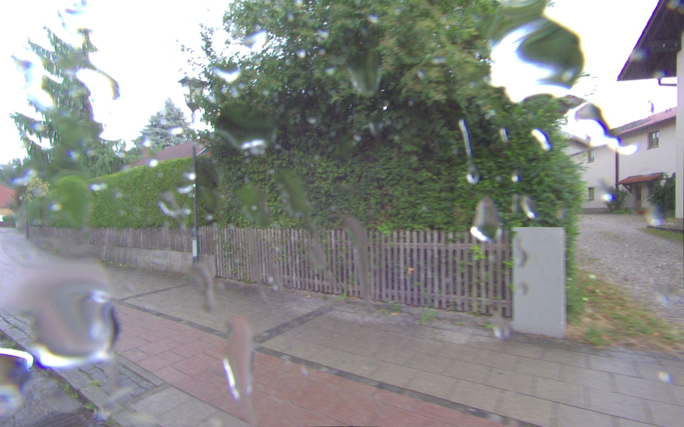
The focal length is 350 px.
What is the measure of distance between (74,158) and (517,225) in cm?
2148

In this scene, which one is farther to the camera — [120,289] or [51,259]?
[51,259]

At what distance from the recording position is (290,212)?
6.17 m

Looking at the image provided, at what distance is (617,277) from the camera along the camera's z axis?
6338 millimetres

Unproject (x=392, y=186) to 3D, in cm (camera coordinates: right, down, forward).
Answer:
(75, -47, 516)

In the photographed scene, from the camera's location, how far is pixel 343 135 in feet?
17.5

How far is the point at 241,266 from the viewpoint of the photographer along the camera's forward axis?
6.79 m

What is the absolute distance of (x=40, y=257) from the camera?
1246cm

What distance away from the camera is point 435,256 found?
4.86 m

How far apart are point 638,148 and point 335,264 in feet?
118

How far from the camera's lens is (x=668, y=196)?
897 inches

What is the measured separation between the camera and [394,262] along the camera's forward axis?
4.93 metres

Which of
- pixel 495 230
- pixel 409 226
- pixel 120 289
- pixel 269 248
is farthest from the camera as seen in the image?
pixel 120 289

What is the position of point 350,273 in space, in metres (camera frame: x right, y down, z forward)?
(0.12, 0.78, 5.35)

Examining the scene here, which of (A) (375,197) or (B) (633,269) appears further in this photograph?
(B) (633,269)

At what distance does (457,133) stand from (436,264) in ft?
5.43

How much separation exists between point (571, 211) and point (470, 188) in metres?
1.14

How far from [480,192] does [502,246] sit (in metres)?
0.70

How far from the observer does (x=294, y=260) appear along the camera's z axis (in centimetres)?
595

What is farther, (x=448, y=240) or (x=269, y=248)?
(x=269, y=248)

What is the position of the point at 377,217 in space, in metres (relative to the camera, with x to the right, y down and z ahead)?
(0.51, -0.04, 5.11)

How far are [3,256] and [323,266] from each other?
14.9 m

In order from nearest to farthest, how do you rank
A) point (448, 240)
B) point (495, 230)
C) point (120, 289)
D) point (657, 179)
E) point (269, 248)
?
point (495, 230)
point (448, 240)
point (269, 248)
point (120, 289)
point (657, 179)
